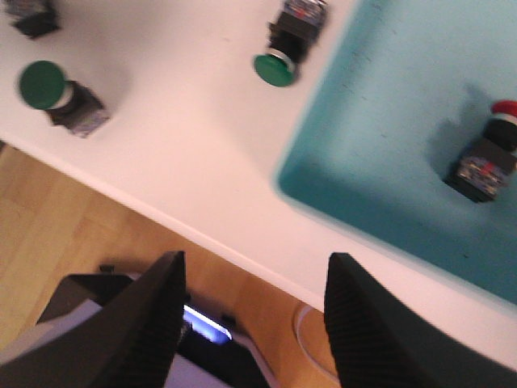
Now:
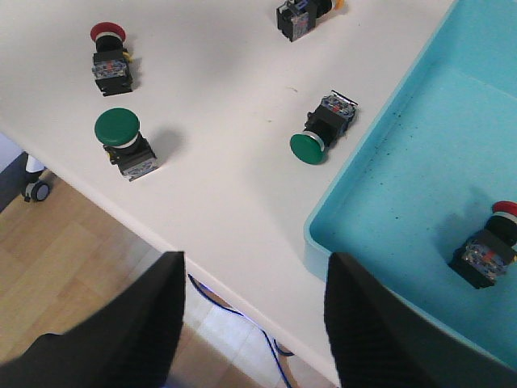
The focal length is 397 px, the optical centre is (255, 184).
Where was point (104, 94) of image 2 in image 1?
[32, 38]
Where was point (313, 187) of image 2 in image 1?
[286, 114]
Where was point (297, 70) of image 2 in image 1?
out of view
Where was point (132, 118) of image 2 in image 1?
[56, 71]
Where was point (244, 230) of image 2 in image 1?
[216, 175]
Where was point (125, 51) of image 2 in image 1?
out of view
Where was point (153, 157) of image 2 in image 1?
[100, 108]
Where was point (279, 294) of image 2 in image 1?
[263, 238]
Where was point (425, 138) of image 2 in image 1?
[412, 33]
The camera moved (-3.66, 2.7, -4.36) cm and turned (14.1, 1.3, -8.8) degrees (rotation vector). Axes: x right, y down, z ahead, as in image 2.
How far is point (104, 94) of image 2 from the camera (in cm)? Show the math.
Same point in image 1: (32, 38)
Lens distortion: small
Corrected for the turn = (32, 38) rotated by (-14.1, -1.3, 8.8) degrees = (52, 110)
Shift in x = 52 - 104 = -52 px
Pixels from centre = 52 - 255 = -203 px
Depth = (focal length · move right - pixels from centre · move ahead) / shift = (397 · (-3.66) - (-203) · (-4.36)) / (-52) = (-1453.02 - 885.08) / (-52) = -2338.1 / (-52) = 45.0 cm
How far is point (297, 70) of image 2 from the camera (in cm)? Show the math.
Same point in image 1: out of view, so can't triangulate
Depth ≈ 46.8 cm
